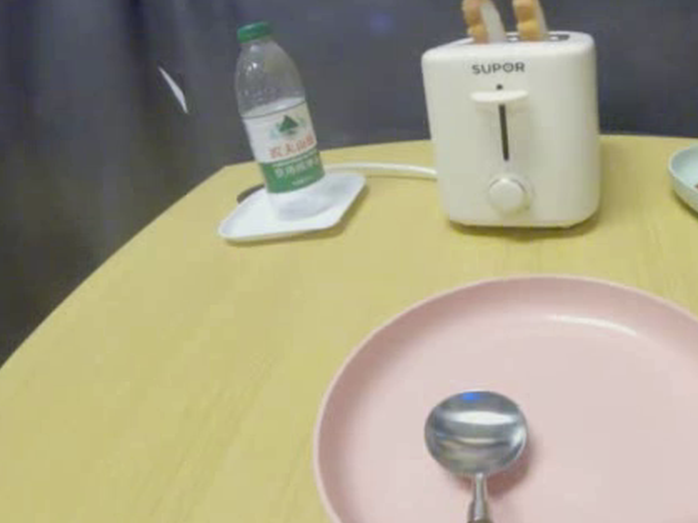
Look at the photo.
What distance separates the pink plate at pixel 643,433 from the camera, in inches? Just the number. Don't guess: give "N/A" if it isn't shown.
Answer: 8.6
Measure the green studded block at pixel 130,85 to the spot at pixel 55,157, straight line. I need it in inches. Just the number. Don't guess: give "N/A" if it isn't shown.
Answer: N/A
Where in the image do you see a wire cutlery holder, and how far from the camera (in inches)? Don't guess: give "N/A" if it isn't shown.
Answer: N/A
